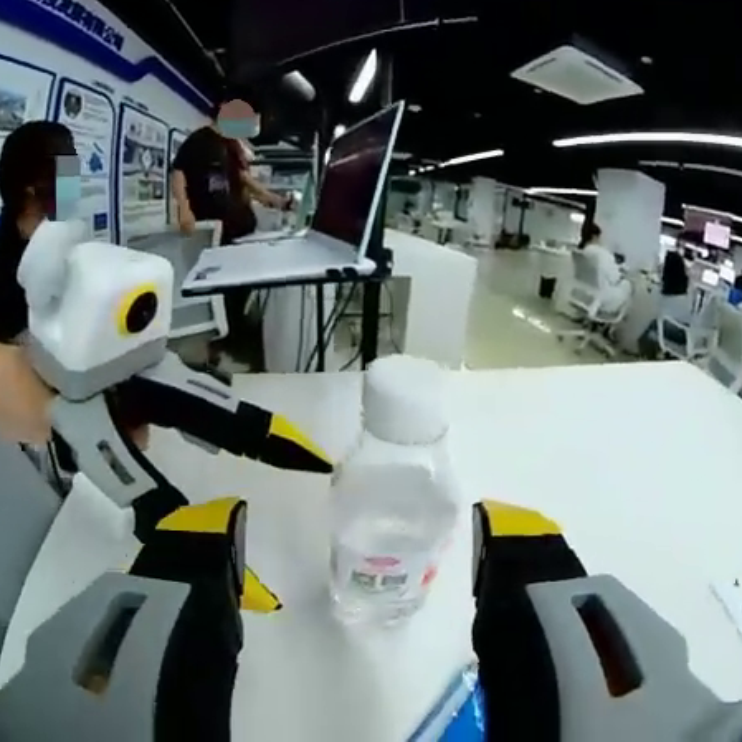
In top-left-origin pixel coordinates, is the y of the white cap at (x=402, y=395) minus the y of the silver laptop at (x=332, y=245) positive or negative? positive
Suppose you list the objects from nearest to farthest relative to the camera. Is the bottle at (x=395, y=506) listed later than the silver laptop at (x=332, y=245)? no
